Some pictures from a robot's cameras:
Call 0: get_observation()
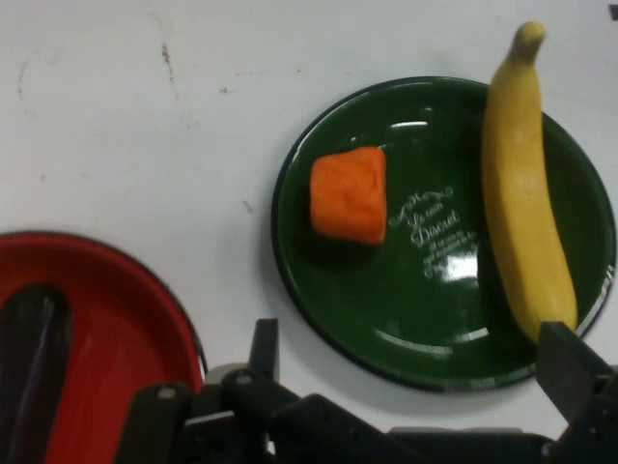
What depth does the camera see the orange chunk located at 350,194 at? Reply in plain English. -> The photo places the orange chunk located at 350,194 at a depth of 36.7 cm.
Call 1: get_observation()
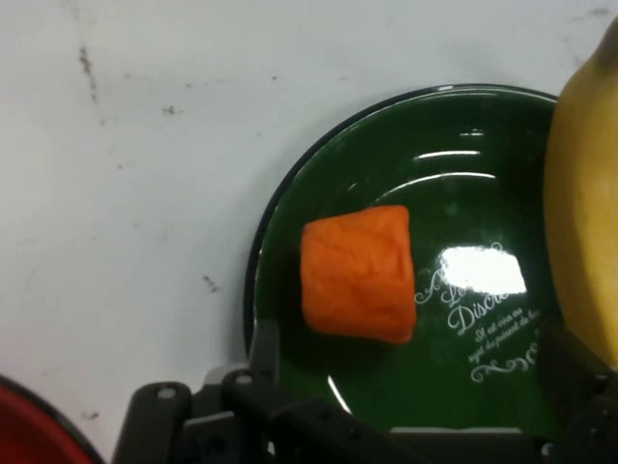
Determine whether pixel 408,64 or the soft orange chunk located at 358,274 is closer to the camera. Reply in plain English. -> Of pixel 408,64 and the soft orange chunk located at 358,274, the shallower in depth is the soft orange chunk located at 358,274.
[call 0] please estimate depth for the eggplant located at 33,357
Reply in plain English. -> Along the camera's viewing axis, the eggplant located at 33,357 is 33.8 cm out.
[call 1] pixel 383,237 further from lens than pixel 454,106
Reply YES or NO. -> NO.
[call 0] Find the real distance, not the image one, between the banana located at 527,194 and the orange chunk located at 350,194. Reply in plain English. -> A string stretched from the banana located at 527,194 to the orange chunk located at 350,194 would measure 11.2 cm.
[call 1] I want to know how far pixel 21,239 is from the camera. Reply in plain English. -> The scene depth at pixel 21,239 is 30.6 cm.
